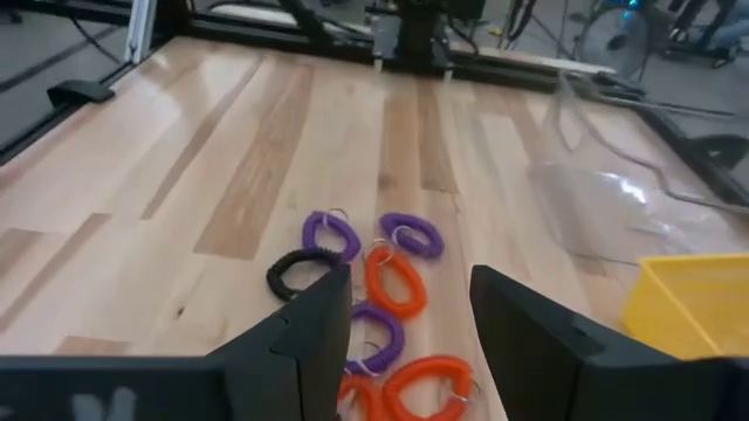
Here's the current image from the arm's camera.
How far ahead of your fingertips is the orange keychain near column 383, row 256, counting only the way the gripper faces?
Options: 94mm | 174mm | 50mm | 323mm
Answer: 174mm
teleop check: sideways distance from claw to the yellow tray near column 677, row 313?
Options: right 178mm | left 178mm
Answer: right 178mm
How far are you from the purple spring keychain near column 376, row 364? Measure from the fingertips.
Options: 44mm | 80mm | 145mm
Answer: 145mm
